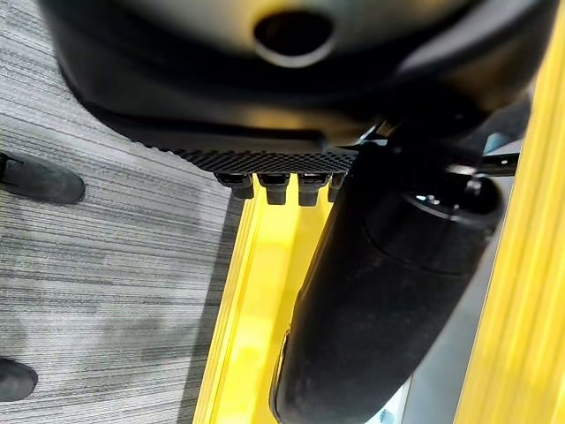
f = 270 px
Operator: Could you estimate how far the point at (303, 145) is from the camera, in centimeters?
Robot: 6.0 cm.
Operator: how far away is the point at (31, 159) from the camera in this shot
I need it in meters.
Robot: 0.412 m.
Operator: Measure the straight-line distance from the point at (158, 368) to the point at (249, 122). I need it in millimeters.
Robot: 655 mm.
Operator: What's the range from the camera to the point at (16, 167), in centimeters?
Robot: 38.7 cm.
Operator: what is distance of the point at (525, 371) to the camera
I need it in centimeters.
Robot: 16.4 cm.
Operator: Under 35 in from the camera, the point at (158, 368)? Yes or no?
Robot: Yes.
